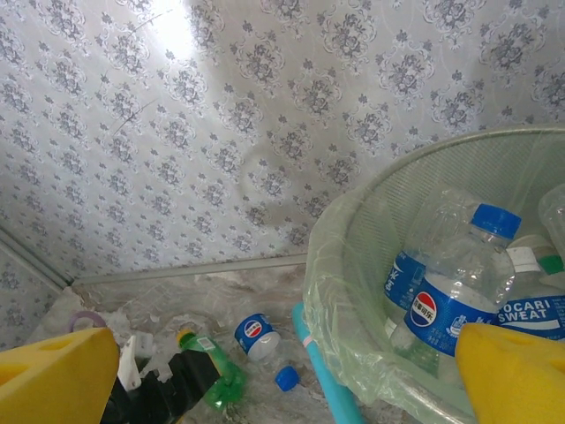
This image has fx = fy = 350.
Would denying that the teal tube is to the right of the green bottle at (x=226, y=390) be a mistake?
yes
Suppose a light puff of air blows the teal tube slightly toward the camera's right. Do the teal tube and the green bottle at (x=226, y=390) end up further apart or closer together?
further apart
